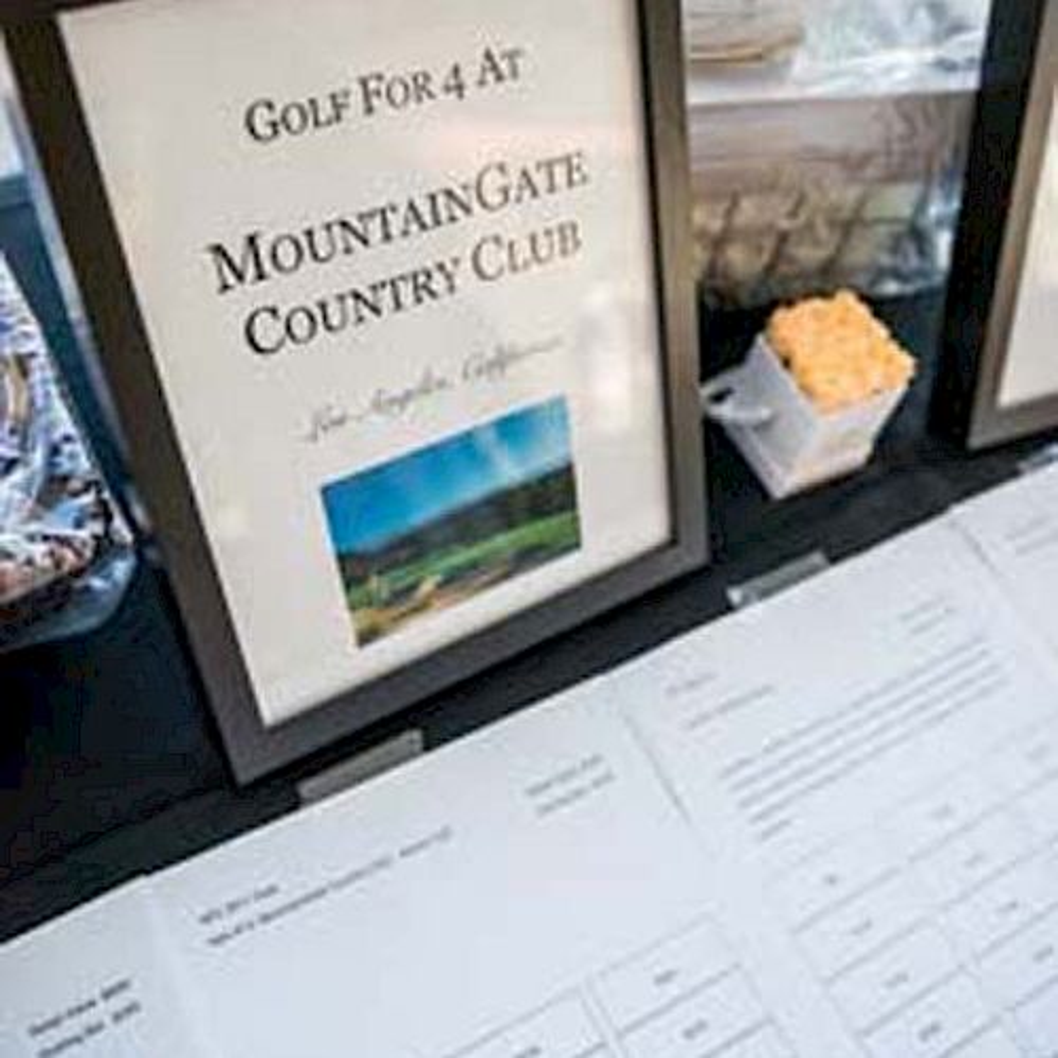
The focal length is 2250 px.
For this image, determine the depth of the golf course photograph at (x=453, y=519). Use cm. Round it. approx. 90 centimetres
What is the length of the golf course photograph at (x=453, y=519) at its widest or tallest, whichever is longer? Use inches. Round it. approx. 4 inches
